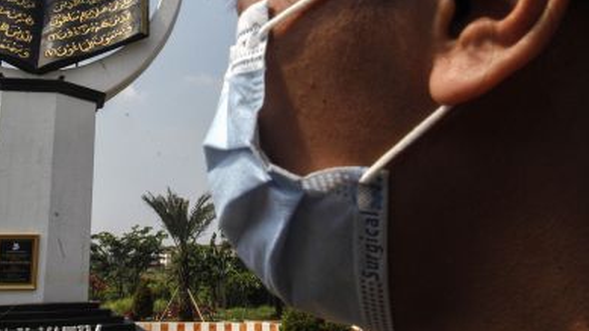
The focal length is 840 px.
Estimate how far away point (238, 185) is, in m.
0.249
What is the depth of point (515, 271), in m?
0.230
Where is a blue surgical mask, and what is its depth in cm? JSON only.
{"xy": [306, 209], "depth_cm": 24.0}
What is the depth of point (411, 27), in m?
0.234
